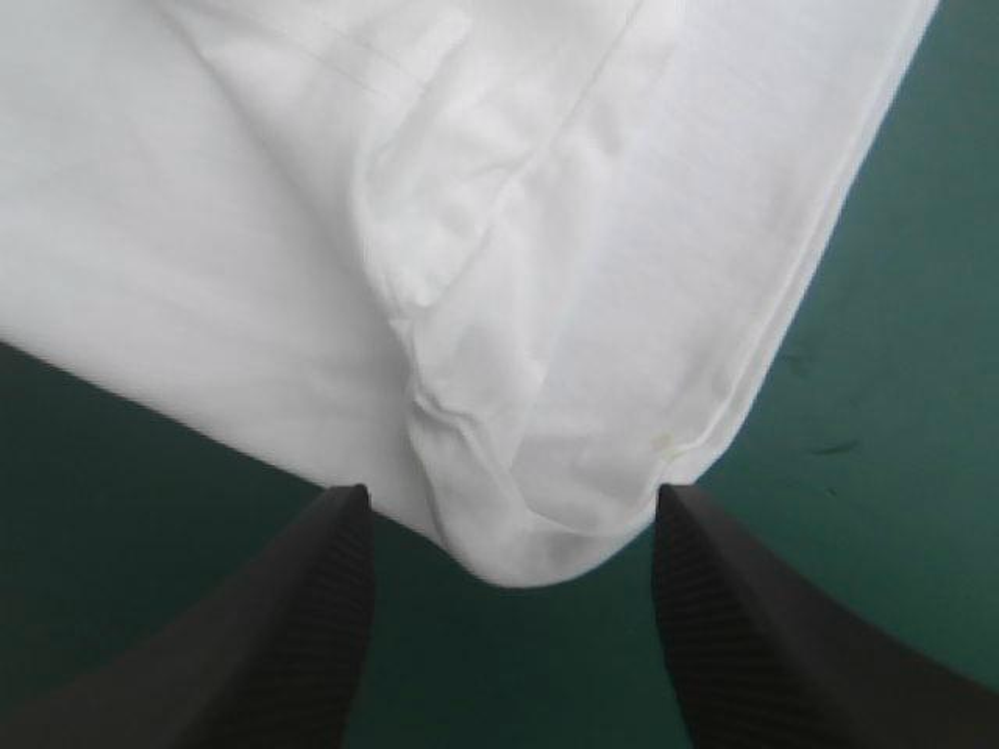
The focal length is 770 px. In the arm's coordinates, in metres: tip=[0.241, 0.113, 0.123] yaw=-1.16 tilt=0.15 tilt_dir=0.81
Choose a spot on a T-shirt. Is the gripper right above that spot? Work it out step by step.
T-shirt: pixel (547, 532)
Spot straight below the gripper: (515, 443)
Error right in the picture ≈ 0.008 m
Error up in the picture ≈ -0.018 m
Picture right, in the arm's axes = (cos(yaw), sin(yaw)) = (cos(-1.16), sin(-1.16)) = (0.399, -0.917)
Picture up, in the arm's axes = (-sin(yaw), cos(yaw)) = (0.917, 0.399)
Move = error right * picture right + error up * picture up = 0.008 * (0.399, -0.917) + (-0.018) * (0.917, 0.399) = (-0.013, -0.015) m
New position = tip + move = (0.241, 0.113) + (-0.013, -0.015) = (0.228, 0.098) m
Distance to move = sqrt((-0.013)^2 + (-0.015)^2) = 0.01985 m
Lined up (within 0.02 m)? 0.01985 < 0.02, so yes
